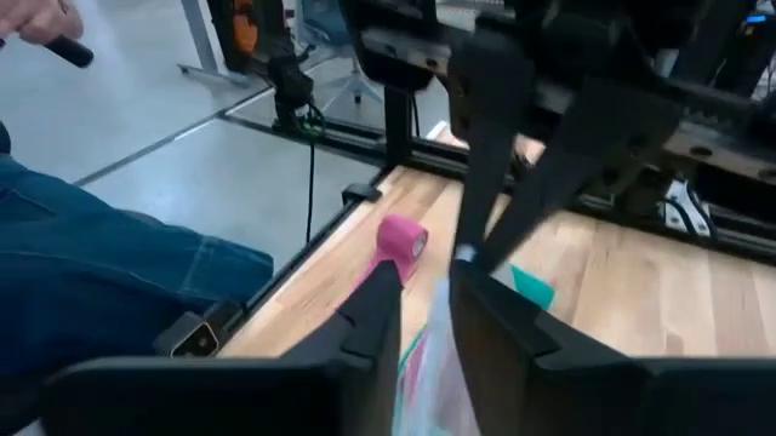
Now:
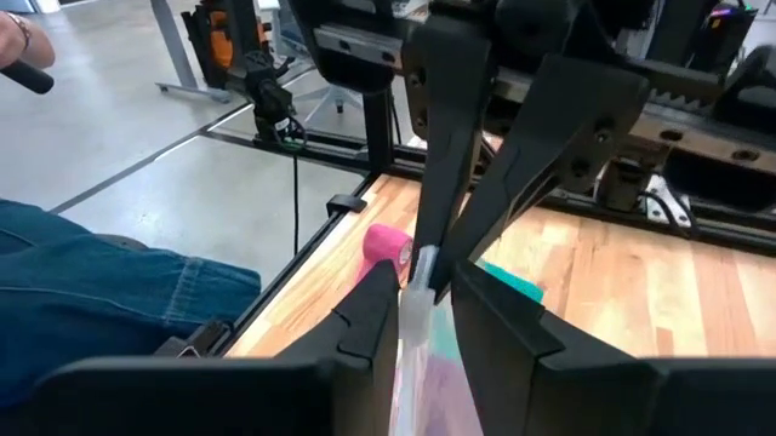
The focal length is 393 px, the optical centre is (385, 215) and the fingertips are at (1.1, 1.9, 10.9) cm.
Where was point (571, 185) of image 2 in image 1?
[597, 191]
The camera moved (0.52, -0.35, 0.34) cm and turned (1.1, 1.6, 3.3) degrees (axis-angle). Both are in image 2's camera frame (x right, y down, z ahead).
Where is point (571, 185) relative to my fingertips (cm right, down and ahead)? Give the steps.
In image 1: (597, 191)
Lens distortion: small
Corrected for the turn = (597, 191) rotated by (-1.1, -1.6, -3.3) degrees = (581, 187)
Parallax in x = 581 - 571 = 10 px
Pixels from centre = 581 - 385 = 196 px
Depth = (focal length · move right - pixels from centre · move ahead) / parallax = (393 · 0.52 - 196 · 0.34) / 10 = (204.36 - 66.64) / 10 = 137.72 / 10 = 13.8 cm
Right of the camera = (x - centre x) · depth / focal length = (571 - 385) · 13.8 / 393 = 6.5 cm
Down from the camera = (y - centre y) · depth / focal length = (185 - 215) · 13.8 / 393 = -1.1 cm
From the fingertips = (right, down, depth) - fingertips = (6.5, -1.1, 13.8) - (1.1, 1.9, 10.9) = (5.4, -3.0, 2.9) cm
Between the fingers? no
